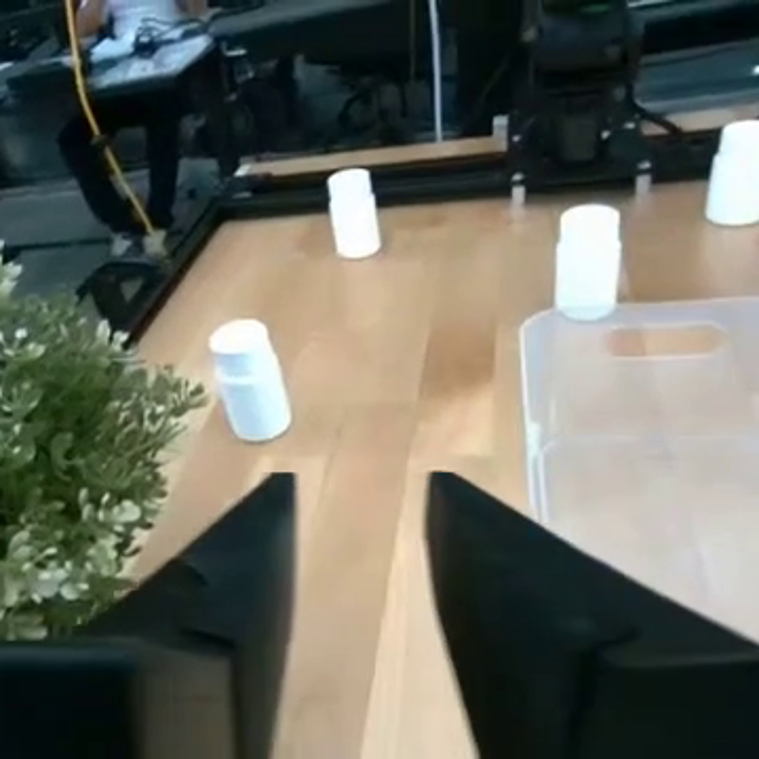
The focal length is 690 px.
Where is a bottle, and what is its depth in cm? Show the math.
Location: (749, 138)
Edges: (736, 224), (748, 121)
Size in pixels = sqrt((748 - 736)^2 + (224 - 121)^2) = 104 px
Real size: about 7.8 cm
Depth = focal length * real size / size in pixels = 690 * 7.8 / 104 = 51.8 cm
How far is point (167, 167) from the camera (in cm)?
249.4
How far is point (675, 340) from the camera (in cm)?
36.7
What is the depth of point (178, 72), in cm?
198.3
